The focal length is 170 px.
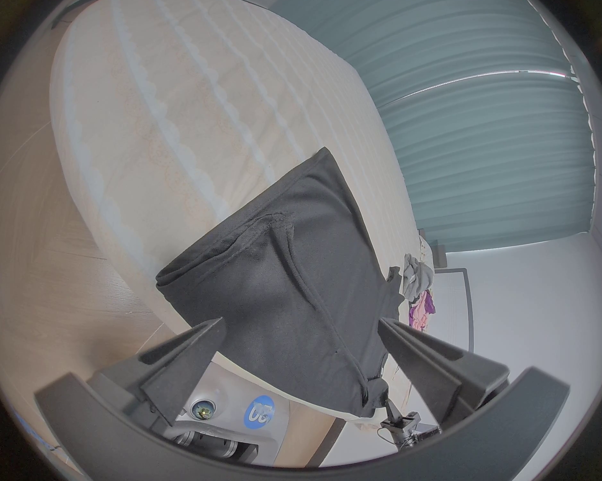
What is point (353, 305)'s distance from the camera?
28.4cm

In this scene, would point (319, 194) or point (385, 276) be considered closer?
point (319, 194)

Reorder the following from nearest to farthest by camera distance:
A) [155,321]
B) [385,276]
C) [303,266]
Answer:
[155,321]
[303,266]
[385,276]

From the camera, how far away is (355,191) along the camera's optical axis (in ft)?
1.126

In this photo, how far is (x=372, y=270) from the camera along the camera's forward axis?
1.168 feet

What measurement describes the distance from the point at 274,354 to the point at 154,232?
162 millimetres

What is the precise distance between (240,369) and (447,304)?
1.761 metres

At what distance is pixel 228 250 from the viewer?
13.6 cm

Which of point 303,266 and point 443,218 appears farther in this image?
point 443,218

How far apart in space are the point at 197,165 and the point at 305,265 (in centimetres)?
15.7

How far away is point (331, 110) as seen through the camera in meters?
0.323

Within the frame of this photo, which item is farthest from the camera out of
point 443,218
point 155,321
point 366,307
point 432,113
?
point 443,218

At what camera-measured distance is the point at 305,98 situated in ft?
0.831

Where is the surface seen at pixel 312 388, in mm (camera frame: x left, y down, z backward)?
(-16, 214, -190)

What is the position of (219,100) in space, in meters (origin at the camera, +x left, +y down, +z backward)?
(0.090, -0.155, -0.140)

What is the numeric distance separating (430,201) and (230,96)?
73.92 inches

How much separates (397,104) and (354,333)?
165.2cm

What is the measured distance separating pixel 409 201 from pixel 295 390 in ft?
4.482

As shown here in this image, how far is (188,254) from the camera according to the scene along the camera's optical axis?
0.112 m

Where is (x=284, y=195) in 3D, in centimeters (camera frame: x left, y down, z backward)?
(1.9, -5.2, -18.8)

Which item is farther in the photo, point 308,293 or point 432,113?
point 432,113

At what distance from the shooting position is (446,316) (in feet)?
3.532

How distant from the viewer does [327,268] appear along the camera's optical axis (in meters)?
0.236
